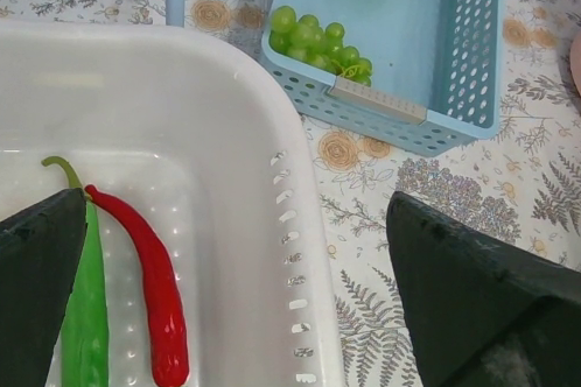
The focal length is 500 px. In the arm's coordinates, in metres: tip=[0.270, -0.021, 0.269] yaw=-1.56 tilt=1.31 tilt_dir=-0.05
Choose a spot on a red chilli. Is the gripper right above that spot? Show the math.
Red chilli: pixel (151, 283)
Spot straight below the gripper: (164, 298)
Offset right in the image ≈ -0.010 m
Offset up in the image ≈ 0.009 m
Image right, in the arm's axes = (cos(yaw), sin(yaw)) = (cos(-1.56), sin(-1.56)) = (0.011, -1.000)
Image up, in the arm's axes = (-sin(yaw), cos(yaw)) = (1.000, 0.011)
Move = offset right × image right + offset up × image up = -0.010 × (0.011, -1.000) + 0.009 × (1.000, 0.011) = (0.009, 0.010) m
Target = tip + move = (0.270, -0.021) + (0.009, 0.010) = (0.279, -0.011) m
Length of the move = √(0.009² + 0.010²) = 0.013 m
Lined up (within 0.02 m)? 0.013 < 0.02, so yes
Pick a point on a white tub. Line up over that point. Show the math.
White tub: pixel (92, 50)
Spot straight below the gripper: (164, 298)
Offset right in the image ≈ -0.061 m
Offset up in the image ≈ 0.133 m
Image right, in the arm's axes = (cos(yaw), sin(yaw)) = (cos(-1.56), sin(-1.56)) = (0.011, -1.000)
Image up, in the arm's axes = (-sin(yaw), cos(yaw)) = (1.000, 0.011)
Move = offset right × image right + offset up × image up = -0.061 × (0.011, -1.000) + 0.133 × (1.000, 0.011) = (0.132, 0.062) m
Target = tip + move = (0.270, -0.021) + (0.132, 0.062) = (0.402, 0.041) m
Length of the move = √(0.132² + 0.062²) = 0.146 m
Lined up before moving (within 0.02 m)? 0.146 ≥ 0.02, so no
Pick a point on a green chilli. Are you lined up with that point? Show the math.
Green chilli: pixel (86, 342)
Spot straight below the gripper: (164, 298)
Offset right in the image ≈ -0.049 m
Offset up in the image ≈ -0.030 m
Image right, in the arm's axes = (cos(yaw), sin(yaw)) = (cos(-1.56), sin(-1.56)) = (0.011, -1.000)
Image up, in the arm's axes = (-sin(yaw), cos(yaw)) = (1.000, 0.011)
Move = offset right × image right + offset up × image up = -0.049 × (0.011, -1.000) + (-0.030) × (1.000, 0.011) = (-0.031, 0.049) m
Target = tip + move = (0.270, -0.021) + (-0.031, 0.049) = (0.239, 0.028) m
Length of the move = √((-0.031)² + 0.049²) = 0.058 m
Lined up (within 0.02 m)? 0.058 ≥ 0.02, so no
